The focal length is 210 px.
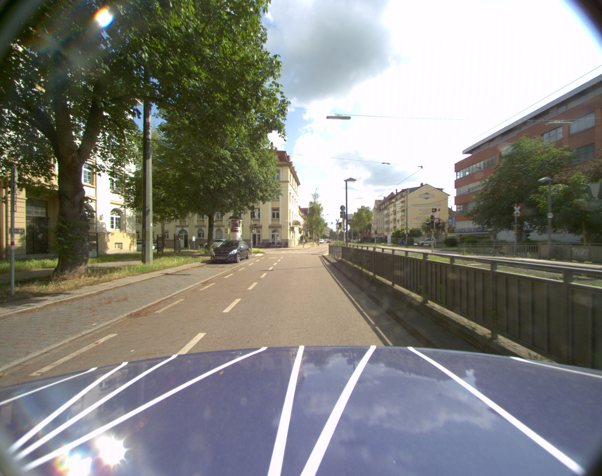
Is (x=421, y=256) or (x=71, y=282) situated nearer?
(x=71, y=282)

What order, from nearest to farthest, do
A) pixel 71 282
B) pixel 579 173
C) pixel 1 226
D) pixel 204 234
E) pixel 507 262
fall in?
pixel 71 282 → pixel 507 262 → pixel 1 226 → pixel 579 173 → pixel 204 234

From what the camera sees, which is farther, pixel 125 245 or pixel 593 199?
pixel 125 245

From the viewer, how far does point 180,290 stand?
7096 millimetres

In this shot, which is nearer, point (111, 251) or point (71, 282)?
point (71, 282)

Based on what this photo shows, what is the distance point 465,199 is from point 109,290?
64052mm

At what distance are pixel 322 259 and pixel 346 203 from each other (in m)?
5.40

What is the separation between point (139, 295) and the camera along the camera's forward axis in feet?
20.9

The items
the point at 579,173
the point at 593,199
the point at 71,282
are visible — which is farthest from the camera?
the point at 579,173

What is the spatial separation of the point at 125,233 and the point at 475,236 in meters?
58.6

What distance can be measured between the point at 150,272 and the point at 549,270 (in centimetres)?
1824

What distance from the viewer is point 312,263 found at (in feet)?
45.0

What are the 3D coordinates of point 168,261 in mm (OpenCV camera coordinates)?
(-8701, 1352, 13810)

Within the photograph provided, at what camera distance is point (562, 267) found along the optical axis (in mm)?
9214

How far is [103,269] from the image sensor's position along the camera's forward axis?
10808 millimetres

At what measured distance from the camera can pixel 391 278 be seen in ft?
17.2

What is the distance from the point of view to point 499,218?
26281 millimetres

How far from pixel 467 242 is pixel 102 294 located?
4547cm

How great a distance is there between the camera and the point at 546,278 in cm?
833

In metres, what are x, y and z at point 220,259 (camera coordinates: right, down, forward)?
(-4.94, 1.17, 12.83)

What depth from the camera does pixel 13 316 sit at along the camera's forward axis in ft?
14.9

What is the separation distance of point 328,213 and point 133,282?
53427 mm

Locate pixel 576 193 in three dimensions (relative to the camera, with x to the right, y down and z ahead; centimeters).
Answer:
(2105, -363, 1622)
